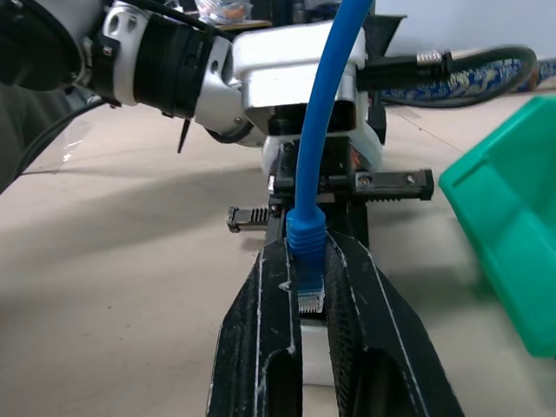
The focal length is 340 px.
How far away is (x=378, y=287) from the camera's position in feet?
0.23

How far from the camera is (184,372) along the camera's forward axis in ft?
0.45

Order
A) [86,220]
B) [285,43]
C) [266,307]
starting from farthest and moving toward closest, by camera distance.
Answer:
[86,220]
[285,43]
[266,307]

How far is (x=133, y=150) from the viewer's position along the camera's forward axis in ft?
1.12

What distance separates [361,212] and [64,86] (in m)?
0.19

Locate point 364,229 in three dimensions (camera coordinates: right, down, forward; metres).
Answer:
(0.041, 0.009, 0.152)

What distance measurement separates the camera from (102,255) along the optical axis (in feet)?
0.67

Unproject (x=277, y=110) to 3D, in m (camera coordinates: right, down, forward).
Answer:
(0.002, -0.035, 0.122)

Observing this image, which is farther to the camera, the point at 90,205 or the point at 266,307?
the point at 90,205

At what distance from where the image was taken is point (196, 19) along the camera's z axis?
0.688 feet

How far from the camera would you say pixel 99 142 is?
1.211 feet

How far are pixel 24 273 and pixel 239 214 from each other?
12.7 cm

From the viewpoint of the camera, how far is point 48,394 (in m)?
0.13

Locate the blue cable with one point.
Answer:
(316, 122)

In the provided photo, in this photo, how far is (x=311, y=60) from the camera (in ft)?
0.38

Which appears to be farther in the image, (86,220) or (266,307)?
(86,220)

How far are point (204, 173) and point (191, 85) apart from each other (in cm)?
9.0

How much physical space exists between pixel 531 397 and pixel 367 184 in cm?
9.8
